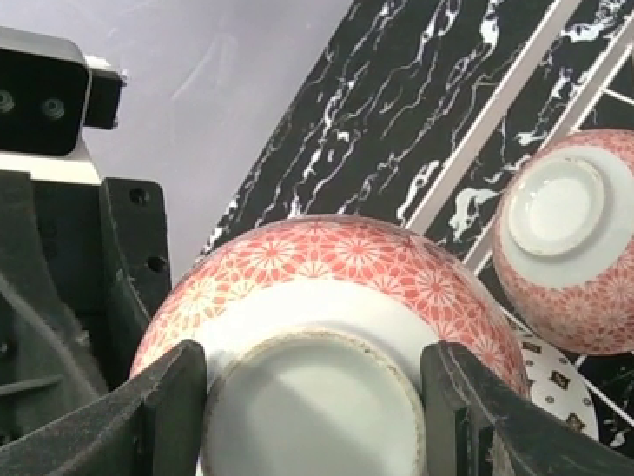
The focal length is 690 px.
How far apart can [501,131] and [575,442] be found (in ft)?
1.358

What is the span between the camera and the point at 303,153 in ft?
2.077

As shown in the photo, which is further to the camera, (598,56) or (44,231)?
(598,56)

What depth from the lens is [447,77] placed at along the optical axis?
529mm

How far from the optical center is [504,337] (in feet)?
0.563

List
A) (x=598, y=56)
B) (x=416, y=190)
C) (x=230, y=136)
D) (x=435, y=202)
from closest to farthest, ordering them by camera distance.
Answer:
(x=435, y=202) → (x=598, y=56) → (x=416, y=190) → (x=230, y=136)

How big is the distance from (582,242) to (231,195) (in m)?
0.490

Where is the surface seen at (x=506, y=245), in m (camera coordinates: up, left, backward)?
(-0.004, -0.093, -0.331)

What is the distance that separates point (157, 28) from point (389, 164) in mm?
242

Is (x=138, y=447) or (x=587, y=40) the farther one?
(x=587, y=40)

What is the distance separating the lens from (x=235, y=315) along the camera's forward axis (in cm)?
15.8

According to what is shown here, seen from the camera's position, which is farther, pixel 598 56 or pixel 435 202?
pixel 598 56

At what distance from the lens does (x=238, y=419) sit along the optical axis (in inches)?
5.74

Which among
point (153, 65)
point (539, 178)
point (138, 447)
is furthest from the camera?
point (153, 65)

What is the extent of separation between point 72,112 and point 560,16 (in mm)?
235

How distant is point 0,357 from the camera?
21.9cm

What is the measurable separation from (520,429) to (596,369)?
12.42 inches

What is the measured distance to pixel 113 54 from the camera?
60.9 cm

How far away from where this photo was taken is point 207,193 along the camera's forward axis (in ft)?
2.368

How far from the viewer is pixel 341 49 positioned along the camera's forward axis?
0.639 metres

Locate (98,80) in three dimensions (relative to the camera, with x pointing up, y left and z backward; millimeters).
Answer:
(61, 85, -276)

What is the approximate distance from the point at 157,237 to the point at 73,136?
5.7cm

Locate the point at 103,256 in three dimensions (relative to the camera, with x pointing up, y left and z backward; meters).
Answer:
(-0.007, 0.076, -0.249)
